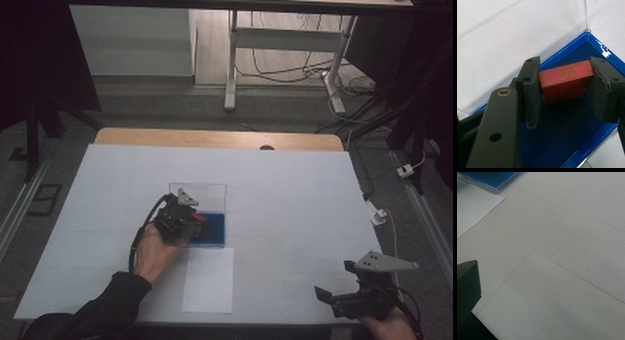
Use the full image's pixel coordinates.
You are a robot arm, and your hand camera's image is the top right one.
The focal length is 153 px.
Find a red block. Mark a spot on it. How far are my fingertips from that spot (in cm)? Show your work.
Where the fingertips would meet: at (560, 77), depth: about 10.8 cm
Red block: at (566, 81), depth: about 8.1 cm
Ahead = object depth - fingertip depth = 8.1 - 10.8 = -2.7 cm
Right of the fingertips: about 0.2 cm
Down from the fingertips: about 0.3 cm
Distance = sqrt(ahead^2 + right^2 + down^2) = sqrt((-2.7)^2 + 0.2^2 + 0.3^2) = 2.7 cm
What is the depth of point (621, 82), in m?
0.072
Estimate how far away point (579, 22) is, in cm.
17.7
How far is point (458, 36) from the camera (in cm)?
17.1
